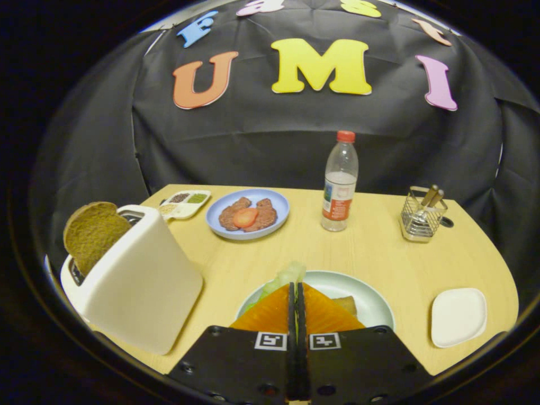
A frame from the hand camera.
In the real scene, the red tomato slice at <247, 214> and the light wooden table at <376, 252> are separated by 11.9 inches, point to point.
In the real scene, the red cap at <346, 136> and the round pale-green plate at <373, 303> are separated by 12.6 inches, point to point.
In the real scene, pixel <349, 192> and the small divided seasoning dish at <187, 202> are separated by 18.2 inches, point to point.
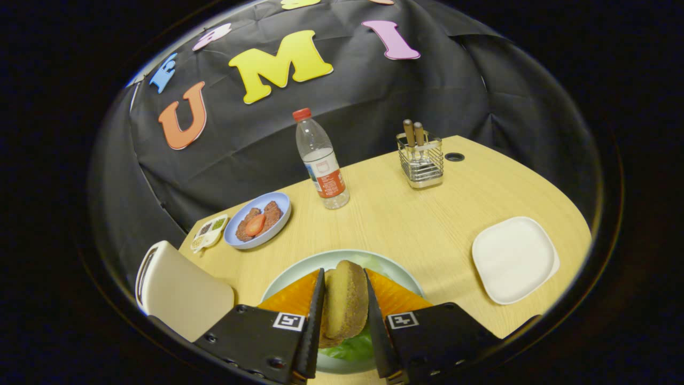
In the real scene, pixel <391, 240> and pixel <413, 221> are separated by 2.3 inches, point to point.
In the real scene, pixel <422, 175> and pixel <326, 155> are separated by 7.9 inches, point to point.
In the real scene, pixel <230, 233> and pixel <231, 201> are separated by 15.0 inches, point to point.
